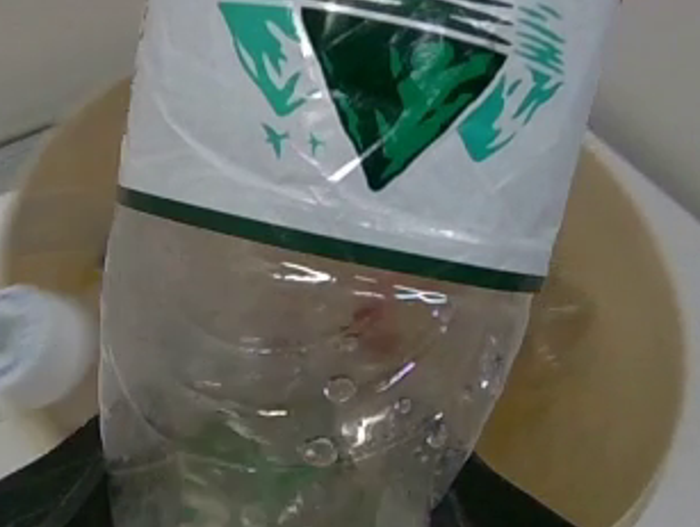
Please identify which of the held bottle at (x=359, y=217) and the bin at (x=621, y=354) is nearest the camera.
The held bottle.
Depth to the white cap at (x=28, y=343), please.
22.8 cm.
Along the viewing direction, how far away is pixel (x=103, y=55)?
64.2 cm.
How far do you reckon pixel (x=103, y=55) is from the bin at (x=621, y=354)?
45.0 cm.
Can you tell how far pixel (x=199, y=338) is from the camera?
9.1 cm.
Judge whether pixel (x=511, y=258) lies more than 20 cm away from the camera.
No.
